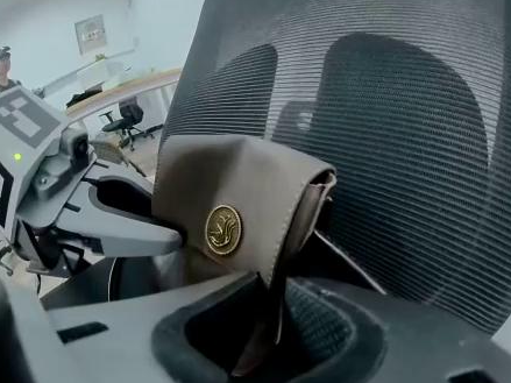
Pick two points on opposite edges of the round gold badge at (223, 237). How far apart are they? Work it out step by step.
Actual size ≈ 3.8 cm
Edge pixels: (223, 205), (223, 256)
Apparent size = 256 - 205 = 51 px
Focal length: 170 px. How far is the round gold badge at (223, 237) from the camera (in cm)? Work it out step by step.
Distance from the camera = focal length · actual size / apparent size = 170 · 3.8 / 51 = 12.7 cm
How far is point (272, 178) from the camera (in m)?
0.109
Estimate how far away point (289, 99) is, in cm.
14.5
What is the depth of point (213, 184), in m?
0.133
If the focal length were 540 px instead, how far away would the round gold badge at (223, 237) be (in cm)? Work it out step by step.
Distance from the camera = focal length · actual size / apparent size = 540 · 3.8 / 51 = 40.2 cm
